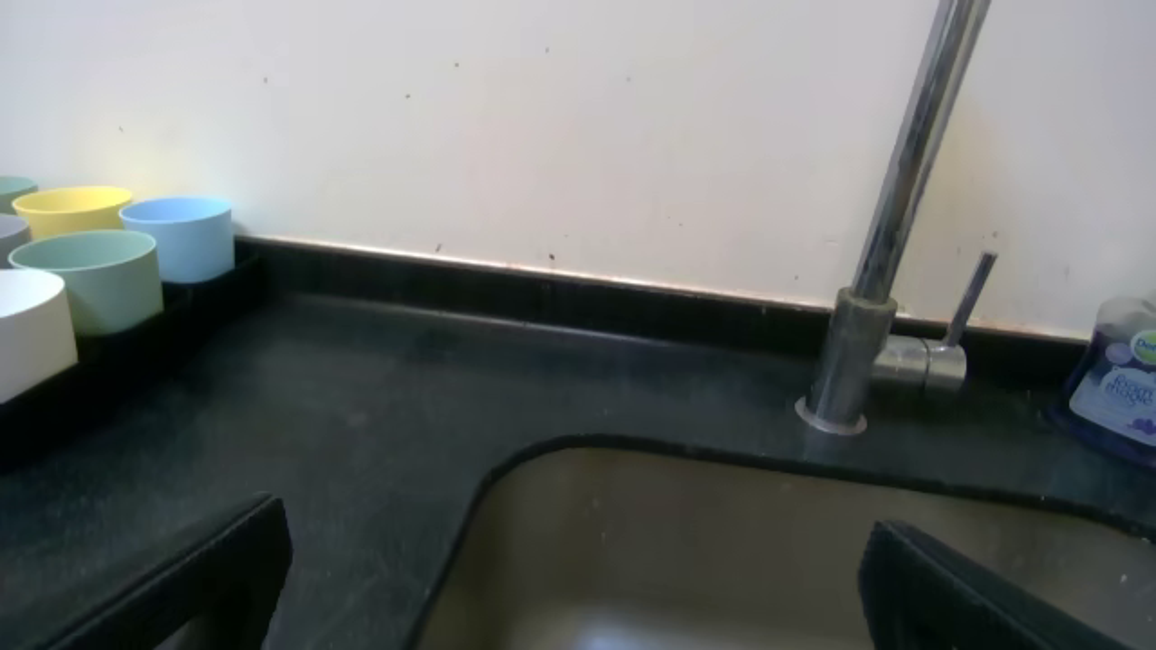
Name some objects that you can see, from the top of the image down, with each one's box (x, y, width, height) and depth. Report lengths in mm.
metal faucet: [797, 0, 198, 435], 377 mm
yellow cup: [13, 186, 119, 54], 445 mm
blue cup: [121, 197, 114, 86], 450 mm
green cup: [9, 231, 154, 105], 366 mm
black tray: [0, 247, 267, 224], 361 mm
soap bottle: [1049, 294, 107, 174], 402 mm
metal sink: [415, 450, 741, 200], 373 mm

